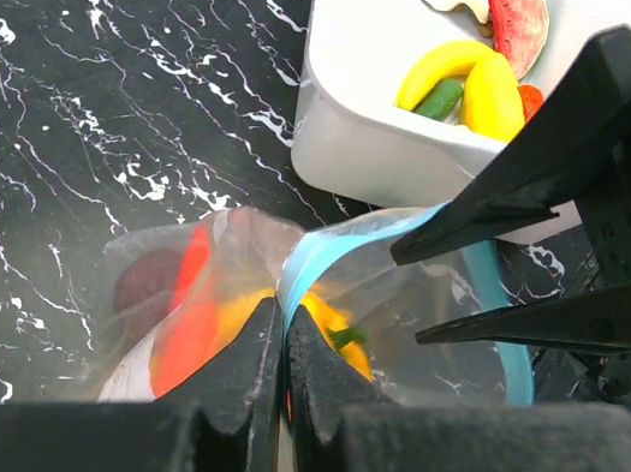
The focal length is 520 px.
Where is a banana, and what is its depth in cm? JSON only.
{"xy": [447, 61], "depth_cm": 52.8}
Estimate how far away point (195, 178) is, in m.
0.436
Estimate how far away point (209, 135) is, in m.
0.457
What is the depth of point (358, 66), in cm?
53.7
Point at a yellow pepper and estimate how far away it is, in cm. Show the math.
Pixel: (493, 102)
Edges: (463, 97), (521, 97)
Span in pixels = 521 - 463 = 58 px
Actual span: about 5.4 cm
Depth = focal length * actual span / span in pixels = 520 * 5.4 / 58 = 48.4 cm
